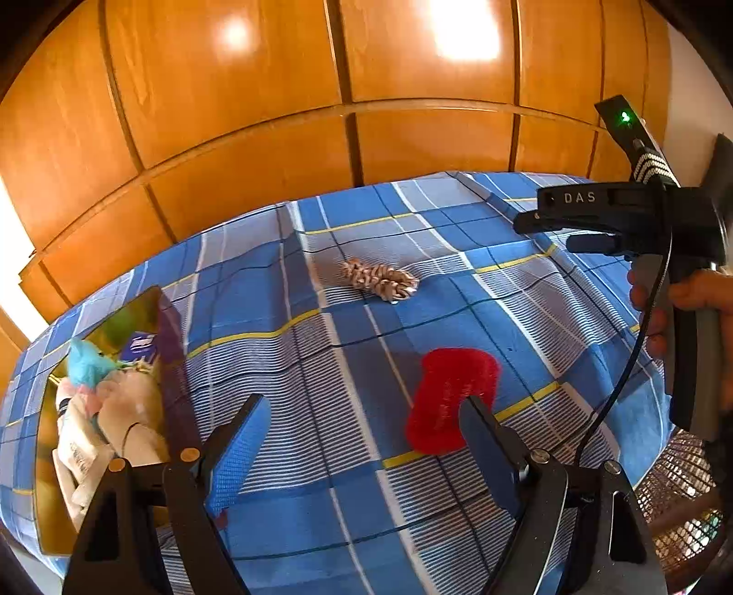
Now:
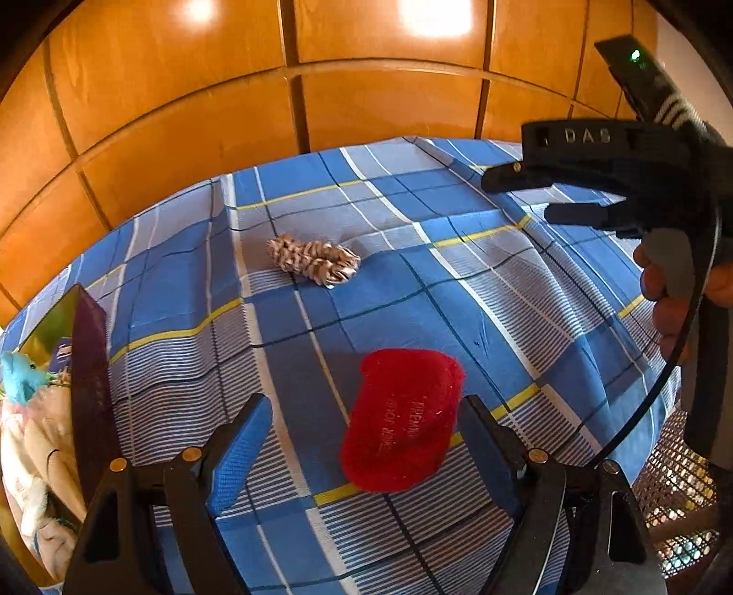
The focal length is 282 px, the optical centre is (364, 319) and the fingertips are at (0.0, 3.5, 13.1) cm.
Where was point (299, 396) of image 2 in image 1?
[372, 385]
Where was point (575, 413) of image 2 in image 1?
[589, 405]
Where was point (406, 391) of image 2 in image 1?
[458, 379]
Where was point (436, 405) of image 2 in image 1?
[480, 389]
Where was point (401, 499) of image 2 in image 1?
[452, 464]
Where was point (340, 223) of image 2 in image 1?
[398, 250]
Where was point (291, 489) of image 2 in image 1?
[365, 454]
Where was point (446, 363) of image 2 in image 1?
[488, 361]
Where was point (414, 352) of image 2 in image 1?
[463, 350]
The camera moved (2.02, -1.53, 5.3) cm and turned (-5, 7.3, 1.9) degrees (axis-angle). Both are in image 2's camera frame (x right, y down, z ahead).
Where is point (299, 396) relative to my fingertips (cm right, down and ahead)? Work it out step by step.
In image 1: (372, 385)
Lens distortion: too large to triangulate
Depth by eye ≈ 16.8 cm
Right of the camera ≈ -4.0 cm
Down from the camera ≈ 4.8 cm
Offset = (right, down, depth) - fingertips = (-4.0, 4.8, 16.8) - (0.0, 3.5, 13.1) = (-4.0, 1.3, 3.7) cm
Would the fingertips close on that exact spot? no
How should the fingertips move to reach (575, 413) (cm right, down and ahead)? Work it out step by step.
In image 1: (589, 405)
Lens distortion: significant, but it mostly cancels in the depth
Without the rotation = (589, 405) rotated by (5, -7.3, -1.9) degrees = (534, 367)
Parallax in y = 367 - 413 = -46 px
Pixels from centre = 367 - 319 = 48 px
Depth = (focal length · move down - pixels from centre · move ahead) / parallax = (282 · (-1.53) - 48 · 5.3) / (-46) = (-431.46 - 254.4) / (-46) = -685.86 / (-46) = 14.9 cm
Right of the camera ≈ 14.8 cm
Down from the camera ≈ 6.6 cm
Offset = (right, down, depth) - fingertips = (14.8, 6.6, 14.9) - (0.0, 3.5, 13.1) = (14.8, 3.1, 1.8) cm
Would the fingertips close on that exact spot? no
